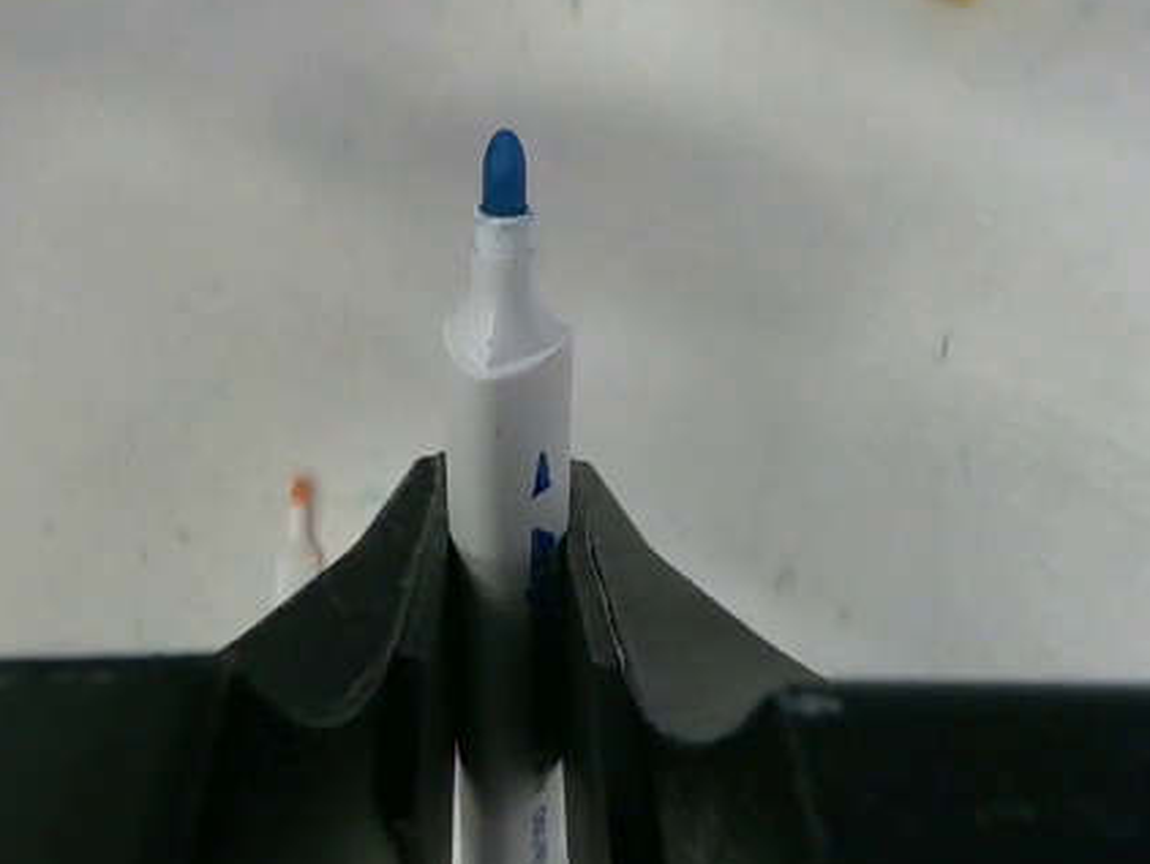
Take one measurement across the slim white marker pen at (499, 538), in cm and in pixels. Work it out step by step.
Actual size ≈ 1.1 cm
Edges: (453, 538), (557, 538)
Apparent size = 557 - 453 = 104 px
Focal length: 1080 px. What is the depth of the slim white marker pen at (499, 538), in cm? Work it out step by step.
Depth = focal length × actual size / apparent size = 1080 × 1.1 / 104 = 11.4 cm
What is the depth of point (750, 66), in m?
0.271
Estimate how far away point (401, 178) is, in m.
0.301
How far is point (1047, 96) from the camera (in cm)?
24.6
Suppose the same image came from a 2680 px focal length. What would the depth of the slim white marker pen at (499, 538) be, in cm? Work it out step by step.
Depth = focal length × actual size / apparent size = 2680 × 1.1 / 104 = 28.3 cm
